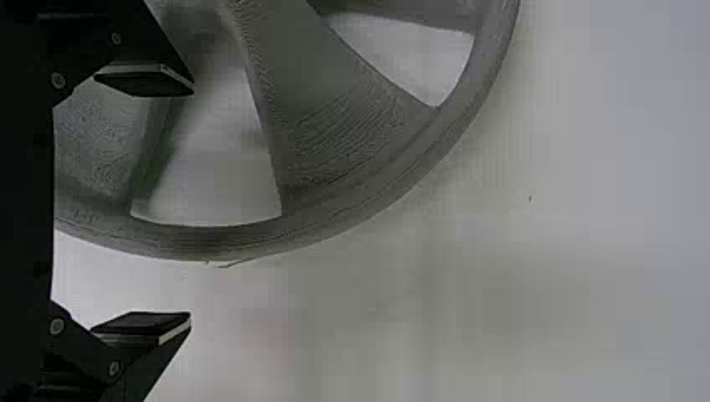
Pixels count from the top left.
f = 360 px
Query: what's the real distance the wheel at (x=335, y=134) to the surface at (x=324, y=220)
Use mm.
Result: 48
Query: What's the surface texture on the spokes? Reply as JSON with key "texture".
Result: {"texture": "fine wavy lines"}
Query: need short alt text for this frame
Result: Gripper beside a grey spoked wheel
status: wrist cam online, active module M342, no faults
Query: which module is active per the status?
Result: M342
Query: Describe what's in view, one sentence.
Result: A black two-finger gripper is at the left edge, next to a grey round part with wide spokes on a pale, plain surface.
